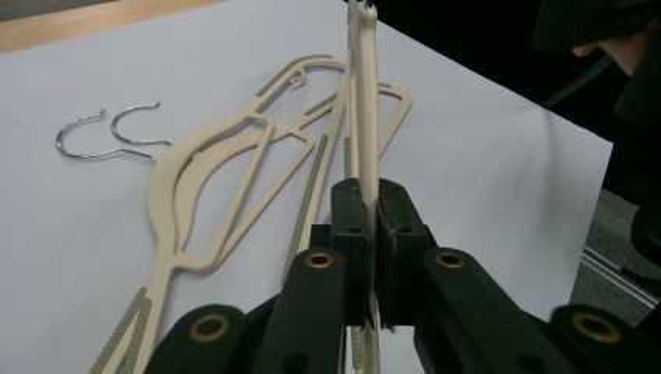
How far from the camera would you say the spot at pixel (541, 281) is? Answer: 25.9 cm
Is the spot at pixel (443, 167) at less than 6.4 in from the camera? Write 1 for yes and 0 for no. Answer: 0
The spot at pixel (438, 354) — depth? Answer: 6.8 cm
